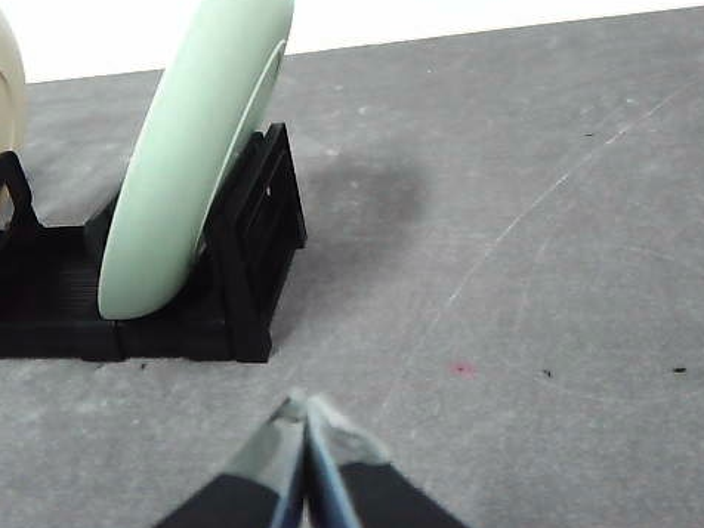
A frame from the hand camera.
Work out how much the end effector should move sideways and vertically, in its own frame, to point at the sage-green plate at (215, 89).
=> 0.034 metres left, then 0.050 metres up
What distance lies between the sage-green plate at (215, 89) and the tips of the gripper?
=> 0.152 metres
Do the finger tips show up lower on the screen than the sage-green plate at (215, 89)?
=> yes
